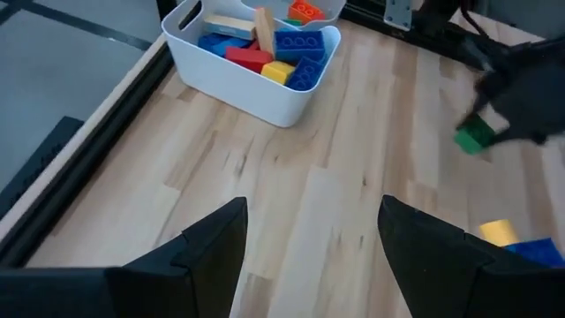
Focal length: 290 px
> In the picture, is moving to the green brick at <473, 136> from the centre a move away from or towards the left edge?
Away from.
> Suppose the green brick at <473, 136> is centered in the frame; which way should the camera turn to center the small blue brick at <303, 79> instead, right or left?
Left.
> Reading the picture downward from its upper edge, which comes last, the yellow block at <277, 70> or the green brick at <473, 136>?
The green brick.
